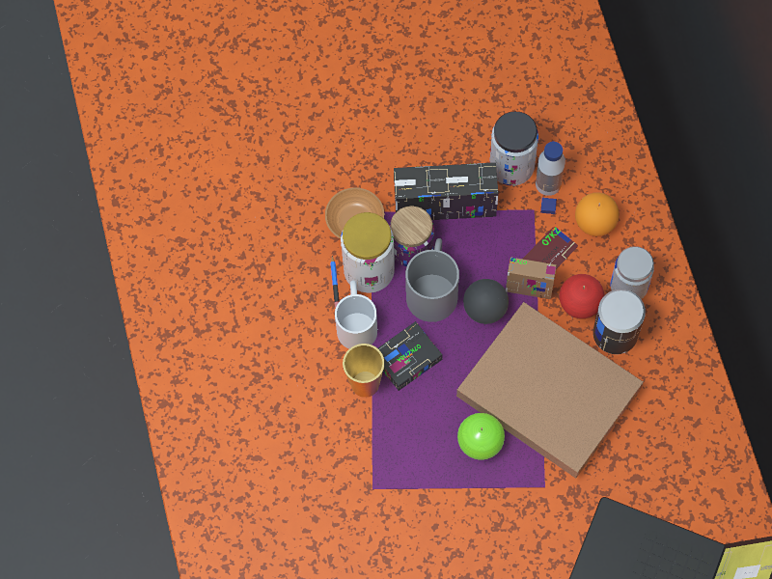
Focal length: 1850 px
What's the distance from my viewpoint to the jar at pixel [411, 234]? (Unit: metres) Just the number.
2.99

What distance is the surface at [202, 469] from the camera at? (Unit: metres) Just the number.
2.96

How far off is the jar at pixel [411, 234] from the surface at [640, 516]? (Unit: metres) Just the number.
0.58

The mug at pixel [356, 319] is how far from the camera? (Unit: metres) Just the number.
3.04

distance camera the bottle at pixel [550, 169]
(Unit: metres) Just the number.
3.03

